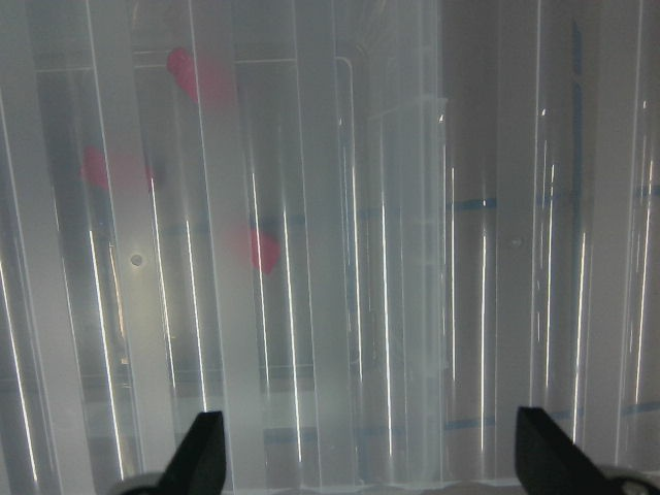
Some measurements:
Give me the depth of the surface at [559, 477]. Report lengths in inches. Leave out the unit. 4.6
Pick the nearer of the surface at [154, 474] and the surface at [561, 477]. surface at [561, 477]
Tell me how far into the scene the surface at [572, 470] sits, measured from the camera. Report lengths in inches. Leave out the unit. 4.4
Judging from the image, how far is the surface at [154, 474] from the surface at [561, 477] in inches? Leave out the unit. 13.3
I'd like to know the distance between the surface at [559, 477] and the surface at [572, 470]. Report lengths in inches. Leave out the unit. 0.3
